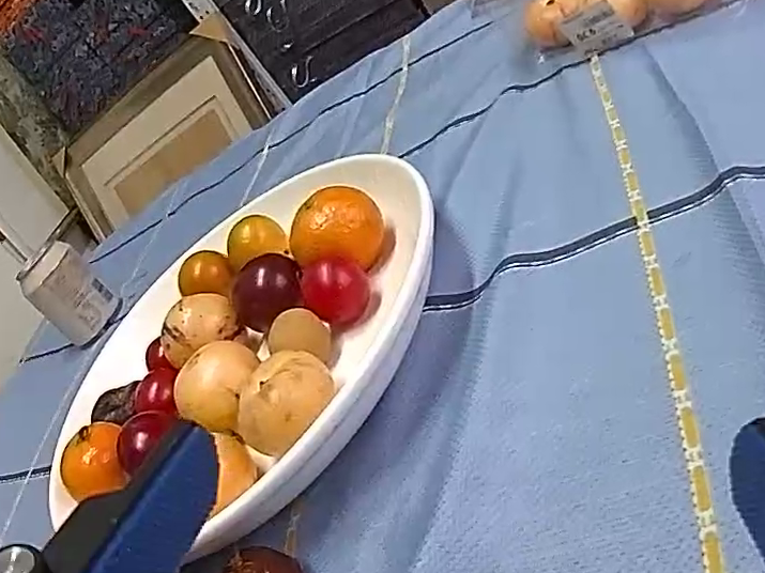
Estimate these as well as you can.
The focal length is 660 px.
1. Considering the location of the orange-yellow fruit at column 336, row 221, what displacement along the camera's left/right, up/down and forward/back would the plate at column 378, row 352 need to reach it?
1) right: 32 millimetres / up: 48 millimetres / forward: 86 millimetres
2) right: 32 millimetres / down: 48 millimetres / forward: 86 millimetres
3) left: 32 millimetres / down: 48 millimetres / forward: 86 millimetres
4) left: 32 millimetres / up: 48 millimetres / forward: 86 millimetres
4)
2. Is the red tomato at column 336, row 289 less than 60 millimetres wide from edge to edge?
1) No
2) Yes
2)
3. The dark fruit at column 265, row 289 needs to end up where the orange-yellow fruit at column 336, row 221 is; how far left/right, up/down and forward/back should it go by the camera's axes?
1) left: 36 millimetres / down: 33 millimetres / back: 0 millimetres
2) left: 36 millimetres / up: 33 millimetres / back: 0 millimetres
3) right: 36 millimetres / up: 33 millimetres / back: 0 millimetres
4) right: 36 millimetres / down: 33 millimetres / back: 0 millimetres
3)
